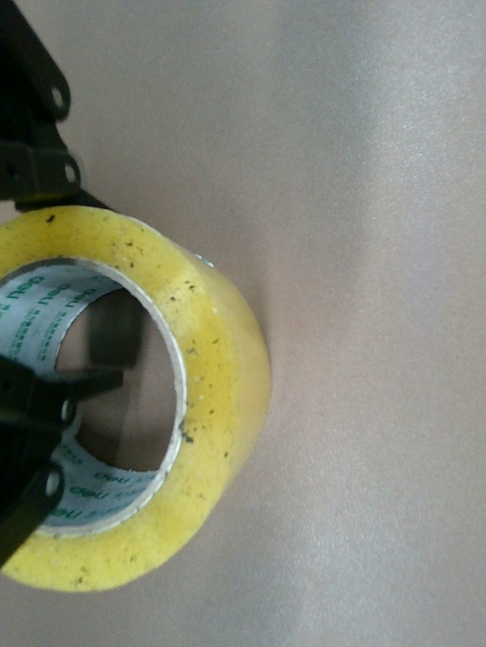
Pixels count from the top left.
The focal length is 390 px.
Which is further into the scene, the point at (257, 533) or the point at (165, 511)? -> the point at (257, 533)
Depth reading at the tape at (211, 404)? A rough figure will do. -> about 10 cm
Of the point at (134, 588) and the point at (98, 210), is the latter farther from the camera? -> no
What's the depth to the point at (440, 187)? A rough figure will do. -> about 13 cm
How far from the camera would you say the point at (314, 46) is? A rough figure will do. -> about 14 cm
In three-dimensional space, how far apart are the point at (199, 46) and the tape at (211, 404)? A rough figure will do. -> about 14 cm
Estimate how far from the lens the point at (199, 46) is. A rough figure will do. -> about 15 cm
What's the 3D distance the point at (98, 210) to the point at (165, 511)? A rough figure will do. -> about 8 cm
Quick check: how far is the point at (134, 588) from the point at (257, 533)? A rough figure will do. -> about 6 cm
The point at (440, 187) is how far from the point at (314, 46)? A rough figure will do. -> about 7 cm
